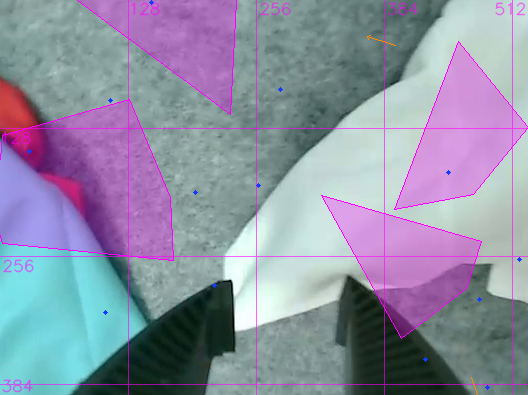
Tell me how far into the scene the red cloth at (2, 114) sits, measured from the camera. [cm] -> Looks like 16.3cm.
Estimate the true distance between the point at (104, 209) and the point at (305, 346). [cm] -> Roughly 9.8cm.
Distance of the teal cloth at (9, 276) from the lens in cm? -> Around 16.2cm.
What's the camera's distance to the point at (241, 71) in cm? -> I'd say 16.6cm.
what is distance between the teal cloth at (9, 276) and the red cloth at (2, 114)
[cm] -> Estimated: 5.7cm.
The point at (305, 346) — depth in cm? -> Approximately 18.7cm.
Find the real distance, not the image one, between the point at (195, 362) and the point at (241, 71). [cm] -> Somewhere around 10.5cm.
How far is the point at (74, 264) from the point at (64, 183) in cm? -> roughly 3.0cm
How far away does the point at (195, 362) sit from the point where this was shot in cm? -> I'd estimate 10.0cm.
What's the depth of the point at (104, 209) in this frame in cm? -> Its depth is about 17.9cm.
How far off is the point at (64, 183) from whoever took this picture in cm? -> Roughly 16.9cm from the viewpoint.
